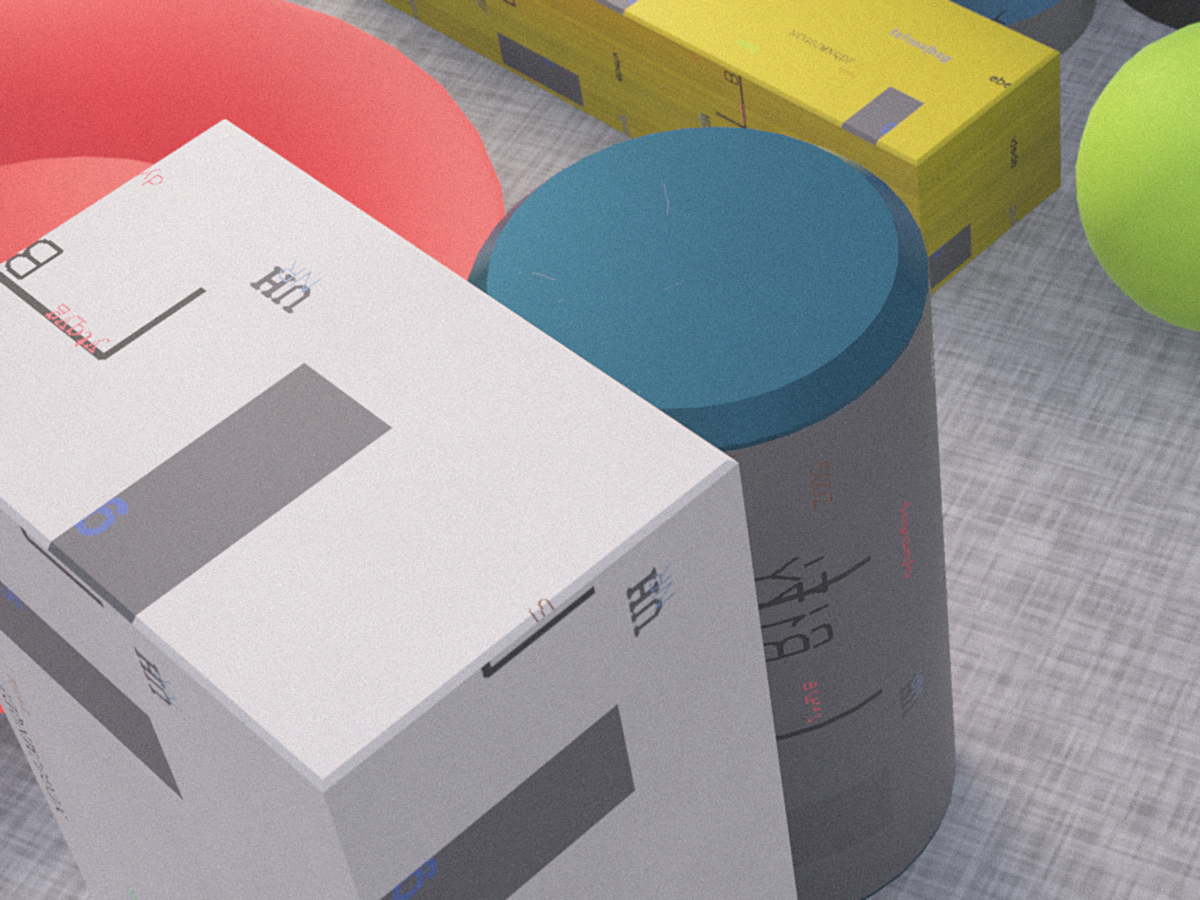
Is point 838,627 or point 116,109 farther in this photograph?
point 116,109

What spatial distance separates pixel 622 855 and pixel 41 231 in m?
0.304

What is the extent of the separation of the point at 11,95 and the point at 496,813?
0.354m

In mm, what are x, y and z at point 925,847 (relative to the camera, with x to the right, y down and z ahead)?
(54, 66, 439)

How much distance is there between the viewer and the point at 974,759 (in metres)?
0.455

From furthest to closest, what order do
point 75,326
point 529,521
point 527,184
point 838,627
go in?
1. point 527,184
2. point 838,627
3. point 75,326
4. point 529,521

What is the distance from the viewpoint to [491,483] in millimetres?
298

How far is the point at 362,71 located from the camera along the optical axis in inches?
23.04

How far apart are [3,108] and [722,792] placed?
33.5 centimetres

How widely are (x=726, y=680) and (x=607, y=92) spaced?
280 millimetres

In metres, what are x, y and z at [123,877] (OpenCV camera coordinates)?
(-0.069, 0.062, 0.382)

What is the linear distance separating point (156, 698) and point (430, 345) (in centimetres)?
5.3

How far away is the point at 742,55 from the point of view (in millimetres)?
537

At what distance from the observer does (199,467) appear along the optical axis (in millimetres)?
306

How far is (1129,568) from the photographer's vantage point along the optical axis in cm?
48.0

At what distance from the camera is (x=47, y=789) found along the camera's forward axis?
15.24 inches

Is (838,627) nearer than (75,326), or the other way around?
(75,326)

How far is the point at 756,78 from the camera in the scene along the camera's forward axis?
53.2 centimetres

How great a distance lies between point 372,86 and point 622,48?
59 millimetres

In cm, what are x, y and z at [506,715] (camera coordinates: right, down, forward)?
(-1.0, 2.9, 28.9)

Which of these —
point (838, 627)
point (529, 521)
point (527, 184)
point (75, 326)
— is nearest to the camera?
point (529, 521)

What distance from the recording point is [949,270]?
1.755 feet
